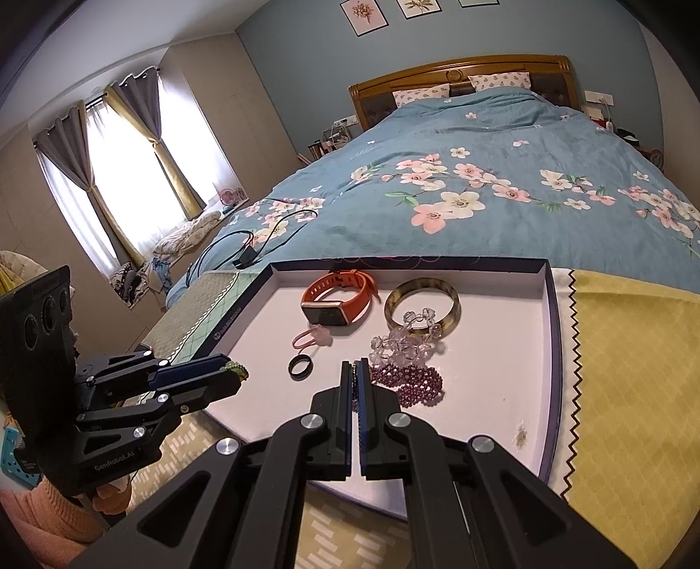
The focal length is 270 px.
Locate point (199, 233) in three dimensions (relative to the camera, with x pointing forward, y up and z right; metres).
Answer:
(1.947, 0.581, -1.276)

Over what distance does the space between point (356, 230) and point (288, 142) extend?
8.810 feet

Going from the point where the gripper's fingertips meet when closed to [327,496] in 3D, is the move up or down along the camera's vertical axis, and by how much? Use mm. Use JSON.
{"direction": "down", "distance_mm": 84}

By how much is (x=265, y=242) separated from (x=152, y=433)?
2.420 ft

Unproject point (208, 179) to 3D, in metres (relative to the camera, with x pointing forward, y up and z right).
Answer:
(2.233, 1.254, -1.449)

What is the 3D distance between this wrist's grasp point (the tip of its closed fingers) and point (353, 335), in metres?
0.10

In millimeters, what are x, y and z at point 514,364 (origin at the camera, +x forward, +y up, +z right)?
(153, -41, 109)

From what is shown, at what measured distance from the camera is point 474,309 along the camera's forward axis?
0.20m

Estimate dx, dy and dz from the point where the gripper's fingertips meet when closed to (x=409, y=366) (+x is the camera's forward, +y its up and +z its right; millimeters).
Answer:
(47, -6, 38)

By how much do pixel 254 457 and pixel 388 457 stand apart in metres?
0.04

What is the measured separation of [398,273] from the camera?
0.24m

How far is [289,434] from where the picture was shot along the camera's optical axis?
0.07 metres

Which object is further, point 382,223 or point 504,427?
point 382,223

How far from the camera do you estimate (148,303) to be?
1.65m

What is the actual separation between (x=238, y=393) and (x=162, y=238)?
2488 millimetres

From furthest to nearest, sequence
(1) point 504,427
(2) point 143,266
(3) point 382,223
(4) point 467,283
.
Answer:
1. (2) point 143,266
2. (3) point 382,223
3. (4) point 467,283
4. (1) point 504,427

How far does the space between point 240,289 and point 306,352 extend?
0.654ft

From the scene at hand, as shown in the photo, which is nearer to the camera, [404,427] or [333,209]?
[404,427]

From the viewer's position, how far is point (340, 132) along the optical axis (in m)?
2.17

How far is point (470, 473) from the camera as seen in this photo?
0.06m

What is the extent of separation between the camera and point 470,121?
1042 mm

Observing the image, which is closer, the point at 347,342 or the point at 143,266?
the point at 347,342

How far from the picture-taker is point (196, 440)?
0.652ft

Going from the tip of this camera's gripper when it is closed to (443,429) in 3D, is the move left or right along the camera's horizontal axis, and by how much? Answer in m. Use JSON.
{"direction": "right", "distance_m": 0.055}

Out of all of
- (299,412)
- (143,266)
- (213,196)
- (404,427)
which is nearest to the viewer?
(404,427)

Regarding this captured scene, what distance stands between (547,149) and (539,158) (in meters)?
0.11

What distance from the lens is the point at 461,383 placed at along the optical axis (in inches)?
6.35
